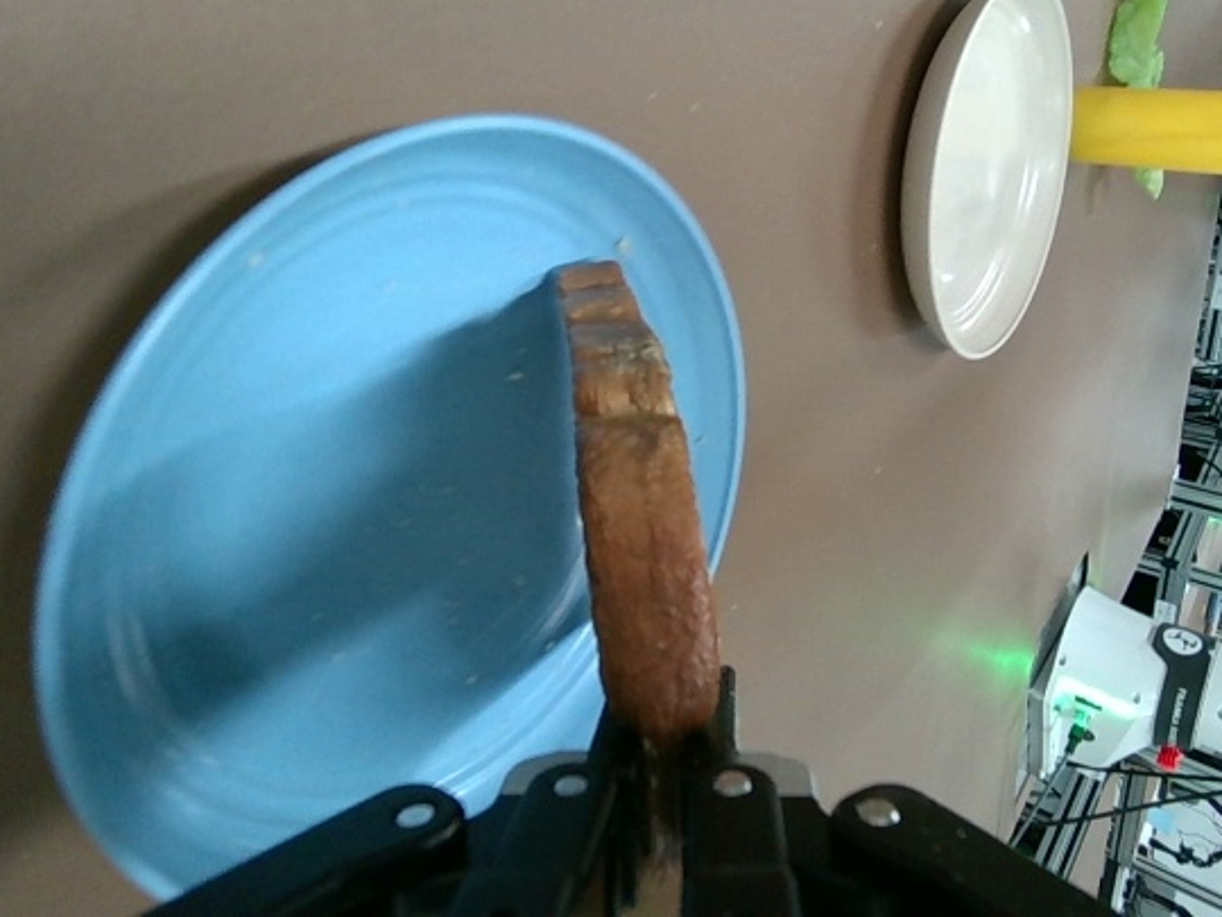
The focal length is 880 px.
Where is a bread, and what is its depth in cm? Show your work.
Position in the image: (652, 594)
Opposite edges: (582, 511), (694, 496)
Size in pixels = sqrt((694 - 582)^2 + (511 - 496)^2) = 113 px
Physical size: about 1.7 cm
Distance = focal length * physical size / size in pixels = 880 * 1.7 / 113 = 13.2 cm
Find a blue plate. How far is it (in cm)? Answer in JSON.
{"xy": [315, 598], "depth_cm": 20.6}
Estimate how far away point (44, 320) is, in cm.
15.8
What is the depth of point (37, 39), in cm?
14.9
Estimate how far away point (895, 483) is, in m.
0.503
